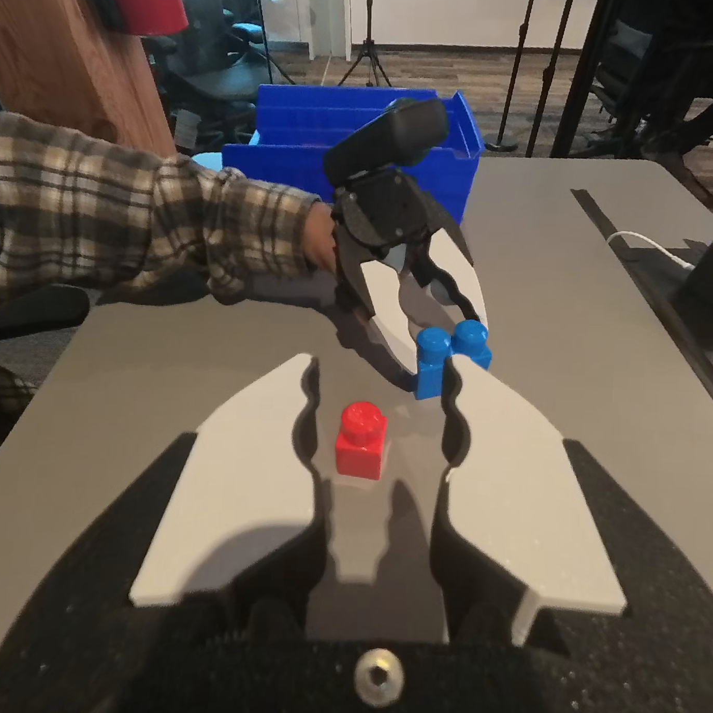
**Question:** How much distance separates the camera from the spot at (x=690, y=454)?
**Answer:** 304 millimeters

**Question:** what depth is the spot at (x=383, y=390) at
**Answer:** 359 millimeters

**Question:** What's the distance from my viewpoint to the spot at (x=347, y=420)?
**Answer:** 269 millimeters

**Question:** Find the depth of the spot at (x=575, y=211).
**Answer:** 577 millimeters

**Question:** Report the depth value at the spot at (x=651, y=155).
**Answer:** 2161 millimeters

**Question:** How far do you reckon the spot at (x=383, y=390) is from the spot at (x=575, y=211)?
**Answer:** 422 millimeters

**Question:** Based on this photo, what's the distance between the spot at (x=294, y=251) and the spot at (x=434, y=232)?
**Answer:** 126 millimeters

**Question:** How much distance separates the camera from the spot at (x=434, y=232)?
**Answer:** 340 millimeters

